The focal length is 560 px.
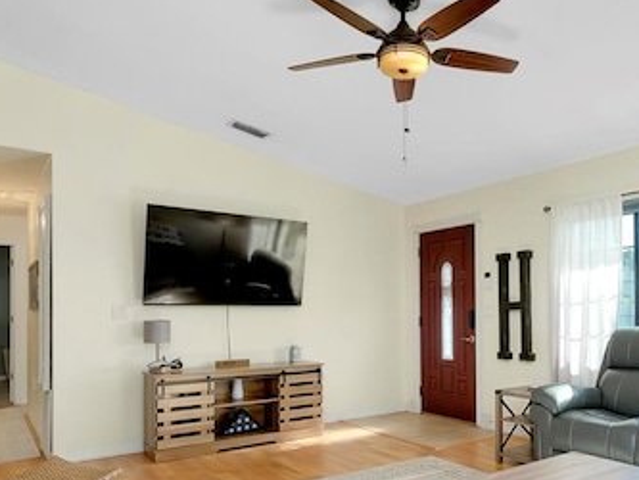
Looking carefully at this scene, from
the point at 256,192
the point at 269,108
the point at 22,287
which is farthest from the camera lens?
the point at 22,287

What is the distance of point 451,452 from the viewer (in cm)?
429

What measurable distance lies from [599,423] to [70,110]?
4.51m

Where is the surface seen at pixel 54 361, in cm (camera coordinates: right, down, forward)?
(-198, 96, 467)

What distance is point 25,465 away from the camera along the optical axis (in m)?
4.56

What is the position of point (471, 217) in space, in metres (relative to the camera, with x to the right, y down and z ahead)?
(1.55, -0.22, 5.55)

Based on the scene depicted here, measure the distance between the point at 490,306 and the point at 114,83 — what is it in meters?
3.64

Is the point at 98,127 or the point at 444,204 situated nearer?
the point at 98,127

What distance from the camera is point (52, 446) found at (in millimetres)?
4595

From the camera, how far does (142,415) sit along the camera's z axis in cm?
490

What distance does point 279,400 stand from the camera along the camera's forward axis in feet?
16.4

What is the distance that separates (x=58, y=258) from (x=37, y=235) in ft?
4.02

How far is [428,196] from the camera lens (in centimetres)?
607

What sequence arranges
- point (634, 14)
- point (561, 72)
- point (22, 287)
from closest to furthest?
point (634, 14)
point (561, 72)
point (22, 287)

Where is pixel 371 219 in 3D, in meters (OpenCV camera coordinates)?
(0.61, -0.21, 6.30)

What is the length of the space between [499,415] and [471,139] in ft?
7.26

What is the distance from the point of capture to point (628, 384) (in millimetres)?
3406

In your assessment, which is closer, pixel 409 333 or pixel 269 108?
pixel 269 108

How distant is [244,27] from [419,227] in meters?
3.23

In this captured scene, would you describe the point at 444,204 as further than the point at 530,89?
Yes

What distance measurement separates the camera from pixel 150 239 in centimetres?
495

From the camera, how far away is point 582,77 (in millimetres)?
3375

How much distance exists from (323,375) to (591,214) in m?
2.98
